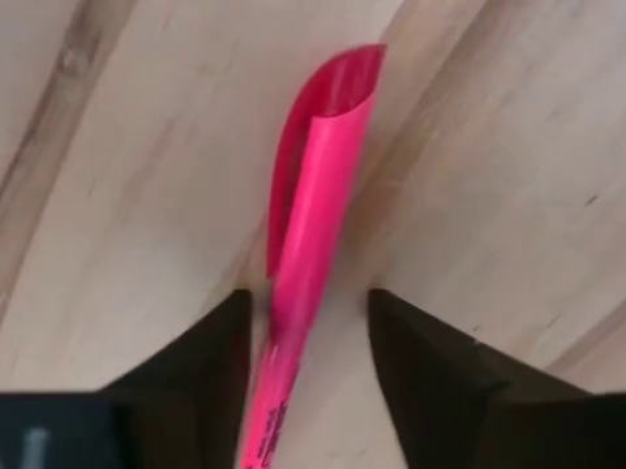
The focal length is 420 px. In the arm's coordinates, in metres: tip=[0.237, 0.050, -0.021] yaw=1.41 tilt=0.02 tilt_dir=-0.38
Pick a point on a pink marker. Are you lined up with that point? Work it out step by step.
Pink marker: at (309, 248)
Spot straight below the gripper: (313, 311)
Gap right in the picture ~ -0.001 m
Gap up in the picture ~ 0.021 m
Picture right, in the arm's axes = (cos(yaw), sin(yaw)) = (cos(1.41), sin(1.41)) = (0.160, 0.987)
Picture up, in the arm's axes = (-sin(yaw), cos(yaw)) = (-0.987, 0.160)
Move = gap right * picture right + gap up * picture up = -0.001 * (0.160, 0.987) + 0.021 * (-0.987, 0.160) = (-0.021, 0.002) m
Target = tip + move = (0.237, 0.050) + (-0.021, 0.002) = (0.216, 0.052) m
Length of the move = sqrt((-0.021)**2 + 0.002**2) = 0.021 m
Lined up (within 0.02 m)? 0.021 >= 0.02, so no
